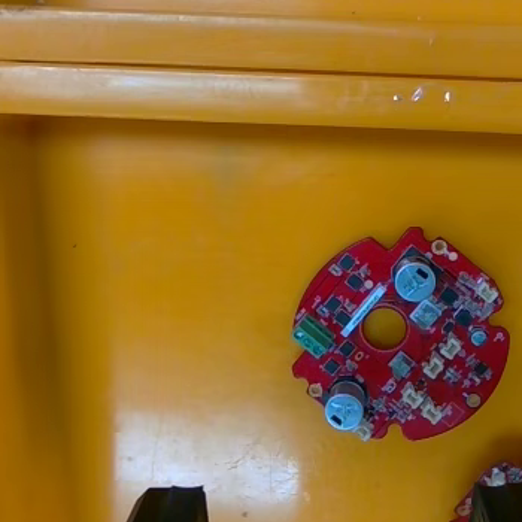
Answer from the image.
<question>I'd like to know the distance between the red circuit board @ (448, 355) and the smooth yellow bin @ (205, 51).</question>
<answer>approximately 158 mm</answer>
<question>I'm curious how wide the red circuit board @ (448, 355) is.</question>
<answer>approximately 91 mm</answer>
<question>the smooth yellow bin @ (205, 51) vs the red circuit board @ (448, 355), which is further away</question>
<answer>the red circuit board</answer>
